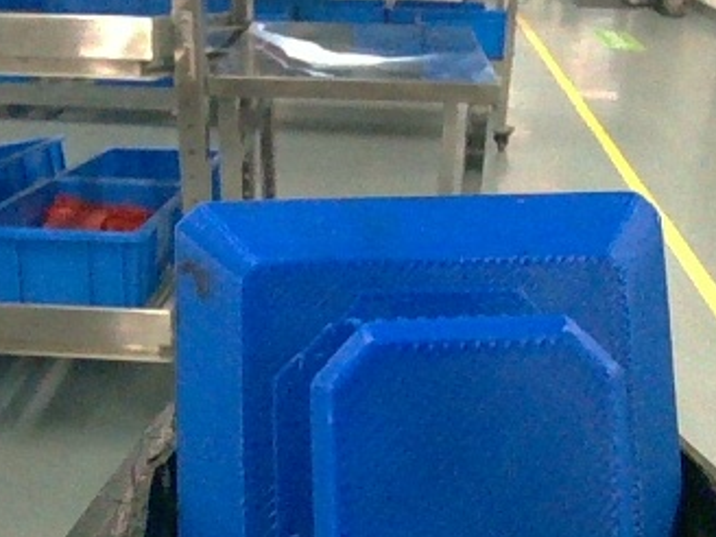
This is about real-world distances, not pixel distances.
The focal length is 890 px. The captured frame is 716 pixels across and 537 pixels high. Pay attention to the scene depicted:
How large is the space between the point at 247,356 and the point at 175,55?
5.165 feet

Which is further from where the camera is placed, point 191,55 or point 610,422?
point 191,55

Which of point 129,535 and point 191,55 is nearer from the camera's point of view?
point 129,535

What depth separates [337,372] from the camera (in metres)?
0.07

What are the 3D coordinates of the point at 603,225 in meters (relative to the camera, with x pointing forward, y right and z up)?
(0.076, 0.021, 0.004)

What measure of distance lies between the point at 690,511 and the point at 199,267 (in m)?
0.05

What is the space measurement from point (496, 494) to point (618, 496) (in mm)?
11

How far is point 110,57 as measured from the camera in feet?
4.78

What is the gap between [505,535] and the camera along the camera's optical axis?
2.87 inches

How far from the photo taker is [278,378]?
2.77 inches

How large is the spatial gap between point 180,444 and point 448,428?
0.080 ft

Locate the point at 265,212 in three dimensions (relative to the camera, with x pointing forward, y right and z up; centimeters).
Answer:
(7.7, -0.8, 0.5)

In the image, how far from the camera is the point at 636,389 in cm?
7.4

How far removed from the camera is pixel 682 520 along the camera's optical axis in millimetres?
79

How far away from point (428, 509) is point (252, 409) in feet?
0.05

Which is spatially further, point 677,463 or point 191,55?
point 191,55

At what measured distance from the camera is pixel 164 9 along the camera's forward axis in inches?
75.61

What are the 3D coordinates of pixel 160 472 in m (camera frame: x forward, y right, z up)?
(0.077, -0.017, -0.018)

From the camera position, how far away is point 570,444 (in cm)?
7.3

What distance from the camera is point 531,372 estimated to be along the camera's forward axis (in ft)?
0.23
